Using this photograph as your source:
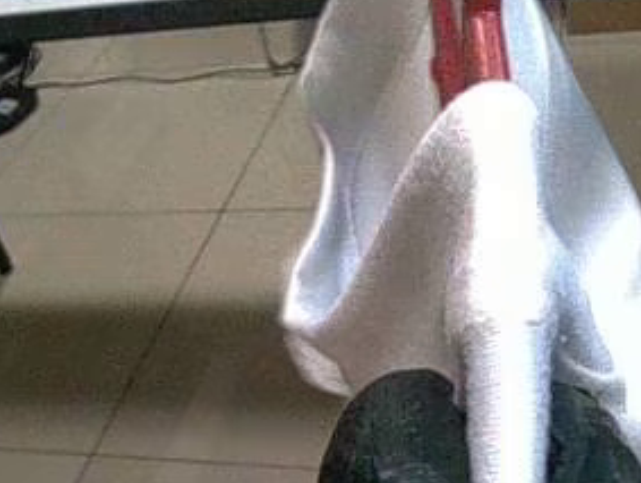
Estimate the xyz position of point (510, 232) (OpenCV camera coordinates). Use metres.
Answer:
(0.017, -0.001, 0.083)

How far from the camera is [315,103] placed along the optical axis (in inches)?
7.15

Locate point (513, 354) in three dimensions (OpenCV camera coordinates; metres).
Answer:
(0.016, 0.009, 0.074)

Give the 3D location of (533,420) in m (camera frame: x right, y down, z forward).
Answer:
(0.017, 0.014, 0.072)

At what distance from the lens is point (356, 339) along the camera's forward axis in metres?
0.132

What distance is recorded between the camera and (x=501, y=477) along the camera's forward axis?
0.223 feet

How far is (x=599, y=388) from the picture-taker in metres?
0.110

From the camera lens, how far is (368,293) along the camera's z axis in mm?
125

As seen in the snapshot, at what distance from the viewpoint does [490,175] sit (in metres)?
0.090

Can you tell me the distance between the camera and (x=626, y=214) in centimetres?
14.5

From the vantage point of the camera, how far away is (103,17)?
1.783ft

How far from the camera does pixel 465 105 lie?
9.9cm
